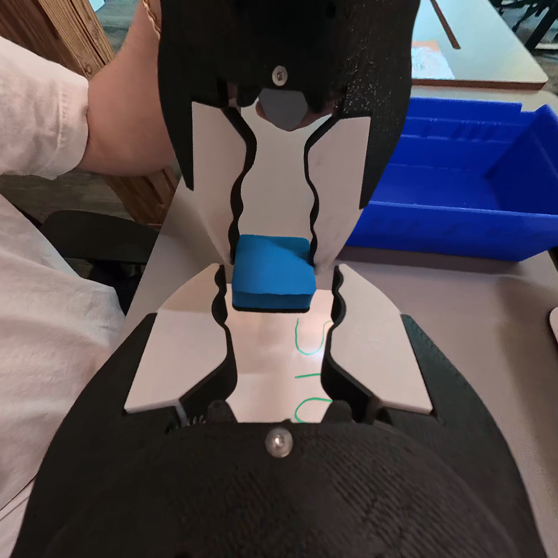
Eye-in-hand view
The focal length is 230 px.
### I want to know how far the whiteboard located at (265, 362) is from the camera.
27.7 centimetres.

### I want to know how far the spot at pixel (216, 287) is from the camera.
10.4 centimetres.

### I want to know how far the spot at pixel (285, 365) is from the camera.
27.5 centimetres.

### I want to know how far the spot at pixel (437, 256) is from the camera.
34.1 centimetres.

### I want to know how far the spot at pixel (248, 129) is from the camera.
11.4 centimetres.

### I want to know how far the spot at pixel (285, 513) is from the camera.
4.1 centimetres.

